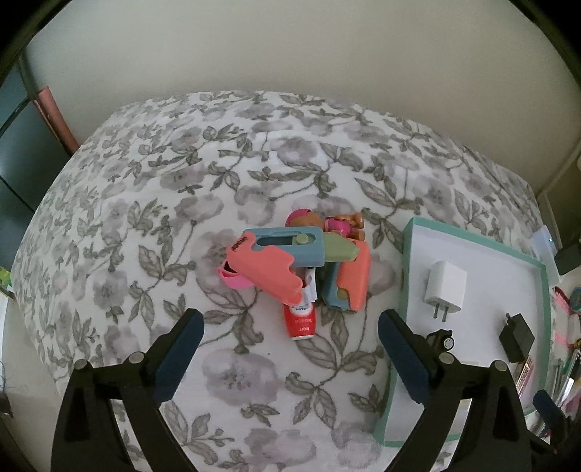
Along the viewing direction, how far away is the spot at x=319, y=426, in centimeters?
The distance from the camera to the spot at x=319, y=426 is 15.8 cm.
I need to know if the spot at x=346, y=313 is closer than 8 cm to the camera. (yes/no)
no
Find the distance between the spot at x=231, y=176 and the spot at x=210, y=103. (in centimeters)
A string stretched from the spot at x=231, y=176 to the spot at x=210, y=103 would measure 26.9 cm.
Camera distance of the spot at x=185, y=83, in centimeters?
The depth of the spot at x=185, y=83 is 43.4 cm.
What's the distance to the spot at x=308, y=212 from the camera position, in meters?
The spot at x=308, y=212 lies at roughly 0.217 m from the camera.
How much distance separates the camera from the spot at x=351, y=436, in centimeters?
In camera coordinates, the spot at x=351, y=436 has a depth of 15.0 cm.
